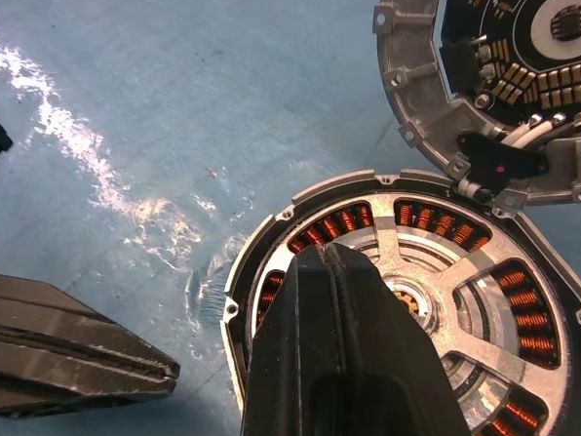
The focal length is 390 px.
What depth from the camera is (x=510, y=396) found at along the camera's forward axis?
0.325 feet

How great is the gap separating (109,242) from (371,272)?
128mm

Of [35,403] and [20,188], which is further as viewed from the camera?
[20,188]

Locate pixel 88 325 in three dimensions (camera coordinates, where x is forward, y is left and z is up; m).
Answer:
(0.100, 0.054, -0.029)

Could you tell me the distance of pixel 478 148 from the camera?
113mm

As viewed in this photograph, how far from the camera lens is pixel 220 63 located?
0.224m

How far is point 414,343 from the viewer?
0.066m

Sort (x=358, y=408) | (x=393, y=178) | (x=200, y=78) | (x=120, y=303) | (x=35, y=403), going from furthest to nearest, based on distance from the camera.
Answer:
(x=200, y=78), (x=120, y=303), (x=393, y=178), (x=35, y=403), (x=358, y=408)

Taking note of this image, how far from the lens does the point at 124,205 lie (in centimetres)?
17.8

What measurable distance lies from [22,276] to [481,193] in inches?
7.26

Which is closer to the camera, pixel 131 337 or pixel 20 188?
pixel 131 337

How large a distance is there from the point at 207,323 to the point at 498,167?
0.363 feet

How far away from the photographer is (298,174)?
175 mm

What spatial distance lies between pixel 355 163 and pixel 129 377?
0.406 feet

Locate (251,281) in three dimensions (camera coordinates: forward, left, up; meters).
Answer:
(0.119, 0.012, -0.020)

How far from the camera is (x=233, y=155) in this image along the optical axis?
0.607 feet

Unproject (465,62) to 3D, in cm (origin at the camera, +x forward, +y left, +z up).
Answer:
(10.9, -5.0, 4.4)

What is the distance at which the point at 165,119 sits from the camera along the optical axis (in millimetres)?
205

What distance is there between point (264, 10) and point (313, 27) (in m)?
0.042

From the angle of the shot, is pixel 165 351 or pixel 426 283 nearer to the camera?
pixel 426 283

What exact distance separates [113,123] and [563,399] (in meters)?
0.223

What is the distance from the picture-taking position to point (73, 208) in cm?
18.0

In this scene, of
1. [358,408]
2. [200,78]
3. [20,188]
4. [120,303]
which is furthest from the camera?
[200,78]
